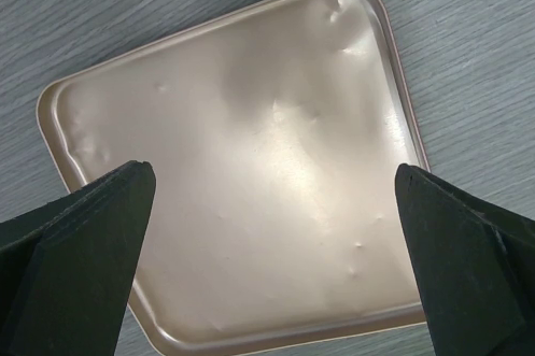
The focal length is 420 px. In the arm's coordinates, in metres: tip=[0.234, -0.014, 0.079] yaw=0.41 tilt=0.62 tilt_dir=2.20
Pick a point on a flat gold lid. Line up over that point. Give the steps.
Flat gold lid: at (251, 151)
Going straight down, the gripper lands at: (295, 121)
Gap right in the image ≈ -0.023 m
Gap up in the image ≈ -0.017 m
Image right, in the arm's axes = (cos(yaw), sin(yaw)) = (cos(0.41), sin(0.41)) = (0.917, 0.399)
Image up, in the arm's axes = (-sin(yaw), cos(yaw)) = (-0.399, 0.917)
Move = gap right * image right + gap up * image up = -0.023 * (0.917, 0.399) + (-0.017) * (-0.399, 0.917) = (-0.014, -0.025) m
Goal = tip + move = (0.234, -0.014) + (-0.014, -0.025) = (0.220, -0.039) m
Length of the move = sqrt((-0.014)^2 + (-0.025)^2) = 0.029 m
Lined up already (within 0.02 m)? 0.029 >= 0.02, so no
